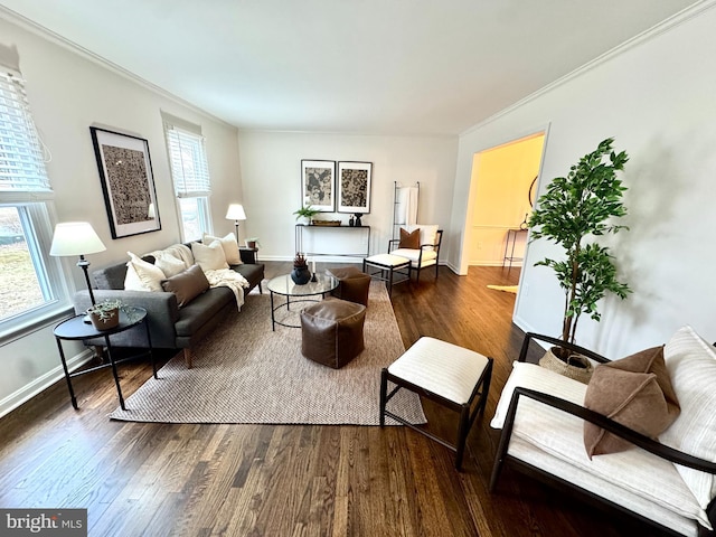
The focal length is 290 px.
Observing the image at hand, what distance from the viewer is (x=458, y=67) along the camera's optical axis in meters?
2.35

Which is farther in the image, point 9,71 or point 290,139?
point 290,139

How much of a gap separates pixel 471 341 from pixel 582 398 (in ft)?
4.85

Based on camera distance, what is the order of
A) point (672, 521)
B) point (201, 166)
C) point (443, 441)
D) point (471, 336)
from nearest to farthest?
point (672, 521)
point (443, 441)
point (471, 336)
point (201, 166)

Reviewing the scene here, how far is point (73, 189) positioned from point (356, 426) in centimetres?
276

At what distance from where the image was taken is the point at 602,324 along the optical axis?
2211mm

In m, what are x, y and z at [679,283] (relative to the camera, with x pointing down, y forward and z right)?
(0.09, 1.67, 1.86)

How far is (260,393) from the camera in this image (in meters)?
2.10

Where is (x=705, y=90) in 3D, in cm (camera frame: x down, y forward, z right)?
(-96, 156, 187)

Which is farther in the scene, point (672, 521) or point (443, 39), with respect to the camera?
point (443, 39)

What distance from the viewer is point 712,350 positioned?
3.86ft

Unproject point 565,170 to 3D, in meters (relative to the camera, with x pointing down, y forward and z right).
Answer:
(-0.88, 2.61, 1.87)

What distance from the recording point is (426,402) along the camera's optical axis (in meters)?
2.07

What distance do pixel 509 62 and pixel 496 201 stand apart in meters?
3.57

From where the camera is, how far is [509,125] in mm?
3553

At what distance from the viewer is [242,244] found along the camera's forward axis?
5.52 meters

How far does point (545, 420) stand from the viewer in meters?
1.31

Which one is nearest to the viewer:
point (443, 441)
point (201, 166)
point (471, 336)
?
point (443, 441)

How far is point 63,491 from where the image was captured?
140 centimetres

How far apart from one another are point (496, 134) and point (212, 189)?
416cm

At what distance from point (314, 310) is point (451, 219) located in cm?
414

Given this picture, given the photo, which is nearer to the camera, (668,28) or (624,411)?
(624,411)

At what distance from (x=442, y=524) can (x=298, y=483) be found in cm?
71
